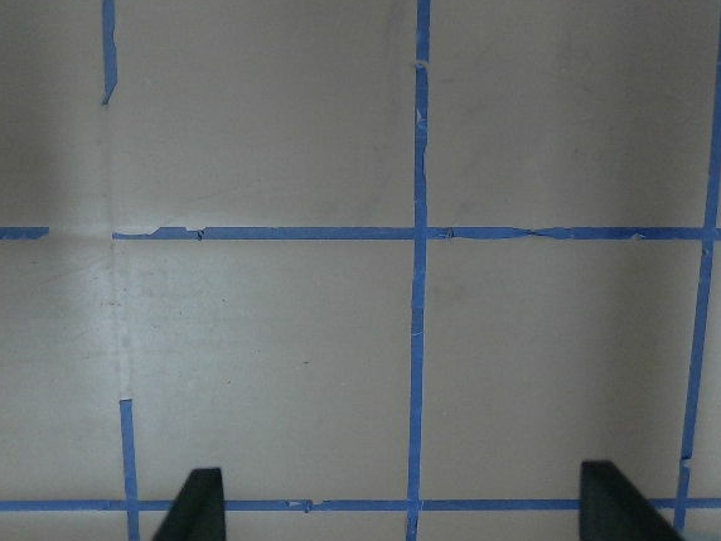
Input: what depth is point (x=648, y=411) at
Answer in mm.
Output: 512
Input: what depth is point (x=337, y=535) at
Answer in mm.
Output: 524
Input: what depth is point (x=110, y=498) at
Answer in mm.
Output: 514
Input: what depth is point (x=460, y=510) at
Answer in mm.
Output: 523
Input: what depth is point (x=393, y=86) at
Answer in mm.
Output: 463
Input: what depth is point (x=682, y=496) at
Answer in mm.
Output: 525
